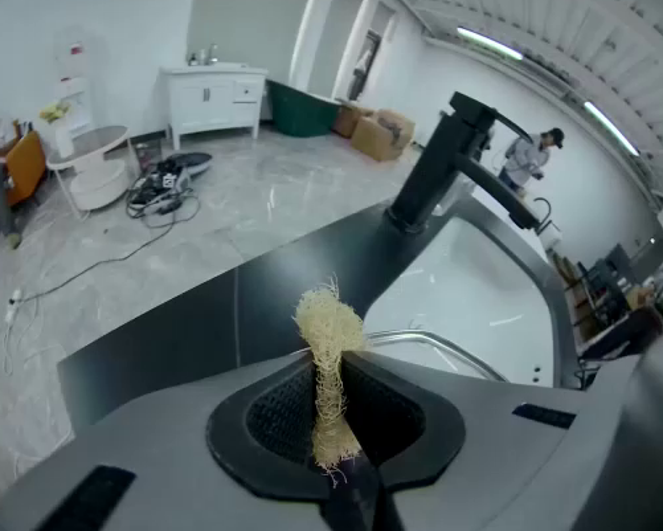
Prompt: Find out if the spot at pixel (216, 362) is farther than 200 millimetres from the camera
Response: No

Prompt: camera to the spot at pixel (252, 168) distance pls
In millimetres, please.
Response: 1621 millimetres

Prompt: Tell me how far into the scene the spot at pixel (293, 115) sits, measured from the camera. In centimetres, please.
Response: 211.9 centimetres

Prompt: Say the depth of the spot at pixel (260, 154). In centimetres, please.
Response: 183.2 centimetres

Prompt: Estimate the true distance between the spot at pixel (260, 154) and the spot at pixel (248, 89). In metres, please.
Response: 0.741 metres

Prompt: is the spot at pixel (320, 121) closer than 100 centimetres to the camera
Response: No

